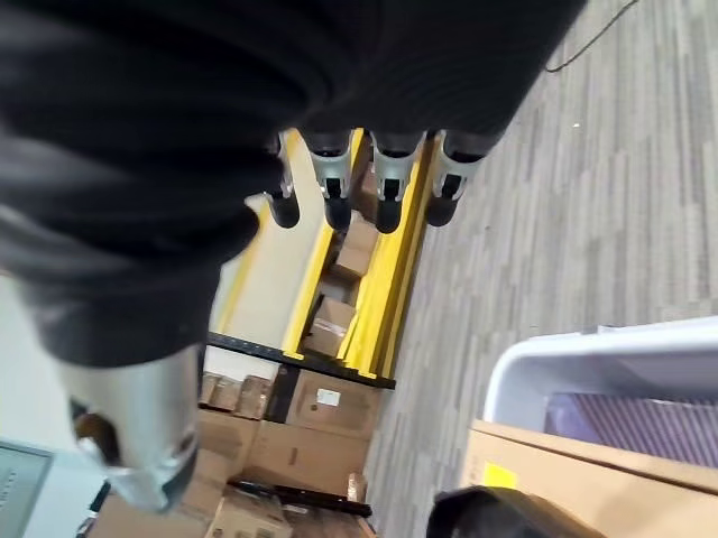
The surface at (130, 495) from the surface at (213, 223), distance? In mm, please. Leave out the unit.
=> 117
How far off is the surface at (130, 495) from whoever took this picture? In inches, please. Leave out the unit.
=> 5.0
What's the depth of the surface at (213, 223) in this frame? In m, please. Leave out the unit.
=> 0.068
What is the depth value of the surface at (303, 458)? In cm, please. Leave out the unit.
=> 171.5
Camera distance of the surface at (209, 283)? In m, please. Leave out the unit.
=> 0.079
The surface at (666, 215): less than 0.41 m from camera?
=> nope
